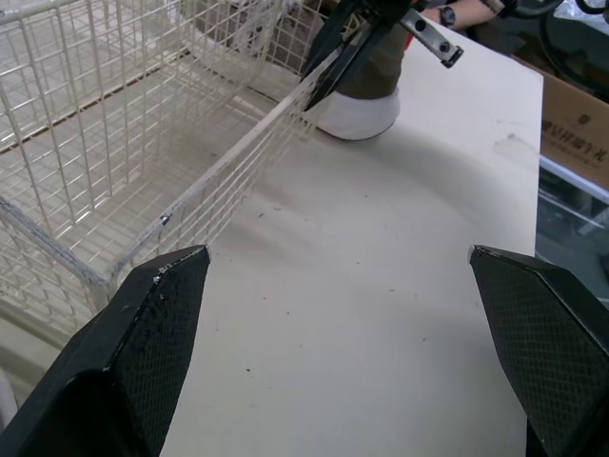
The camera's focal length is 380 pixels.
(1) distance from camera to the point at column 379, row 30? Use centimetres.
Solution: roughly 21.9 cm
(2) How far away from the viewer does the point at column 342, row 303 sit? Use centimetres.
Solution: roughly 22.4 cm
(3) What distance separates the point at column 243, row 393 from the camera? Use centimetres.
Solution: roughly 17.5 cm
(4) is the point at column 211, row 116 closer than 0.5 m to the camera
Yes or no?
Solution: yes
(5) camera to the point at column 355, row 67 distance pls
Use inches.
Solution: roughly 9.2 in
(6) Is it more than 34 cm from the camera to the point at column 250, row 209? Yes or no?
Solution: no
